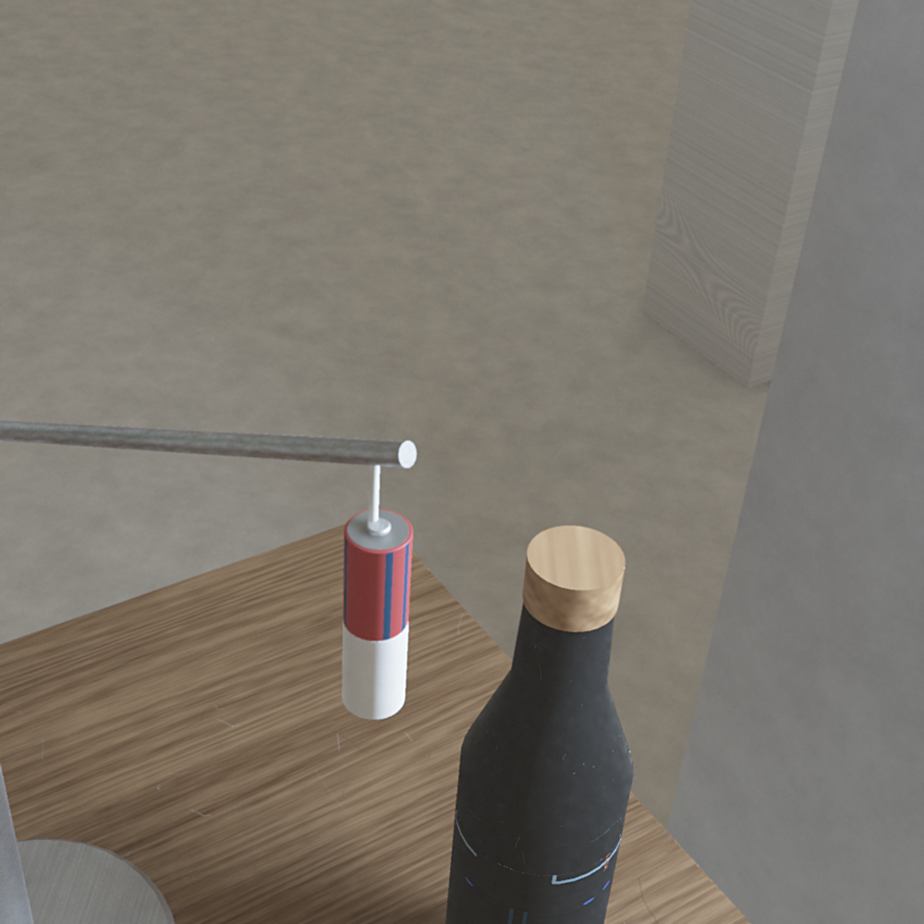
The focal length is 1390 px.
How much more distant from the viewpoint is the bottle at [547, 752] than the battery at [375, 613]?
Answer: Roughly 6.0 inches.
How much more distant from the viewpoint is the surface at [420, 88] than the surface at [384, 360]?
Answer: Roughly 40.9 inches.
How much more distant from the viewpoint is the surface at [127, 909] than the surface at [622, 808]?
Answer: Roughly 3.7 inches.
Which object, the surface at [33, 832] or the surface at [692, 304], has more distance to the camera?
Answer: The surface at [692, 304] is the more distant one.
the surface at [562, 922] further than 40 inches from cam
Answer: No
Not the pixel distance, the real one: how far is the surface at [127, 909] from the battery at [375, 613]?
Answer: 13.1 inches or so.
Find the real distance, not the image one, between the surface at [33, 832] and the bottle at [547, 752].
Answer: About 11.0 inches, straight-line.
